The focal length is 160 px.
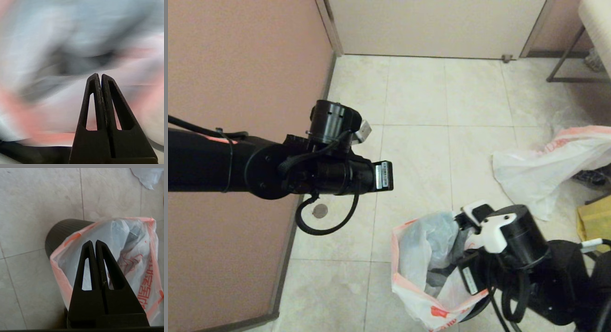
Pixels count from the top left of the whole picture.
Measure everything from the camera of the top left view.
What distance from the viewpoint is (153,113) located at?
0.54m

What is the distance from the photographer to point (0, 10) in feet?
1.65

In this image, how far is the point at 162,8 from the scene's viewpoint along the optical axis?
42.1 centimetres

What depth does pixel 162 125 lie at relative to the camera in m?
0.55

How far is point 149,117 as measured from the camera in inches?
21.66

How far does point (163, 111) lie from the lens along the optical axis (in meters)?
0.54

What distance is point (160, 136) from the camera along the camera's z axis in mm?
568
